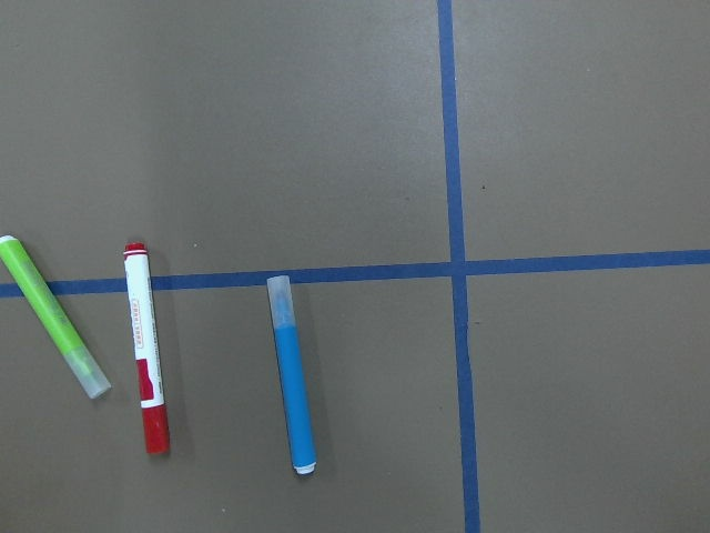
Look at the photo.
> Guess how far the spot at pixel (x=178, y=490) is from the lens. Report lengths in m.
Close to 0.35 meters.
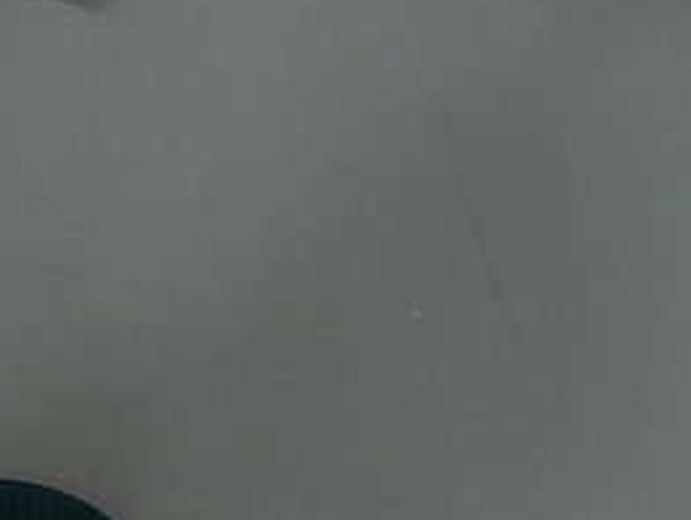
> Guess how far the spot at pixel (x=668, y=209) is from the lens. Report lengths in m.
Close to 0.30 meters.
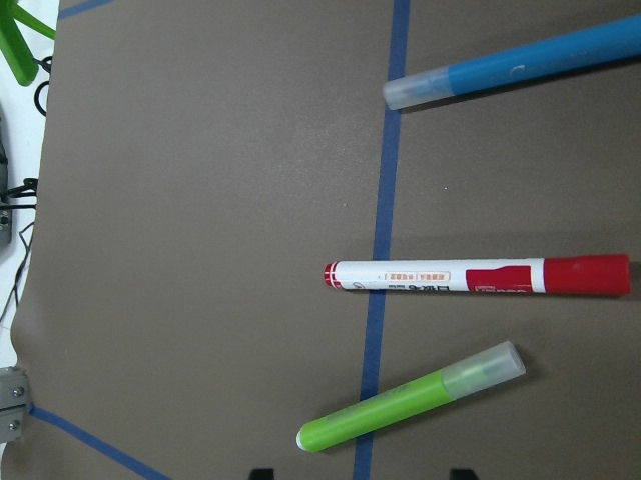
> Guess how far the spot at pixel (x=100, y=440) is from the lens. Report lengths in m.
Close to 0.39 meters.
